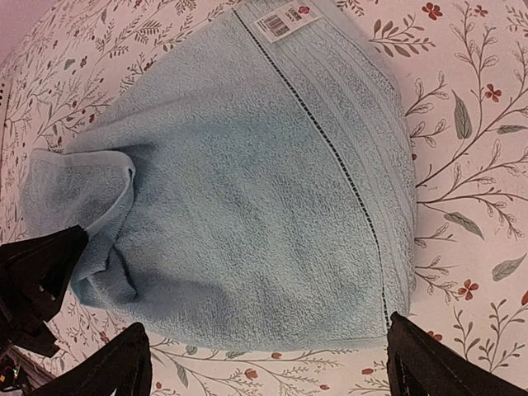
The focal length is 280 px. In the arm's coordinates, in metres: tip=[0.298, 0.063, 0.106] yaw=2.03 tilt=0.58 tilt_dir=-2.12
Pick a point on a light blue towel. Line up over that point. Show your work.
Light blue towel: pixel (239, 190)
Going straight down, the gripper lands at: (315, 277)
Gap right in the picture ≈ -0.055 m
Gap up in the picture ≈ 0.063 m
Picture right, in the arm's axes = (cos(yaw), sin(yaw)) = (cos(2.03), sin(2.03)) = (-0.443, 0.896)
Picture up, in the arm's axes = (-sin(yaw), cos(yaw)) = (-0.896, -0.443)
Move = gap right * picture right + gap up * picture up = -0.055 * (-0.443, 0.896) + 0.063 * (-0.896, -0.443) = (-0.032, -0.077) m
Goal = tip + move = (0.298, 0.063) + (-0.032, -0.077) = (0.266, -0.014) m
Distance to move = sqrt((-0.032)^2 + (-0.077)^2) = 0.083 m
Lined up to begin with (within 0.02 m)? 0.083 >= 0.02, so no
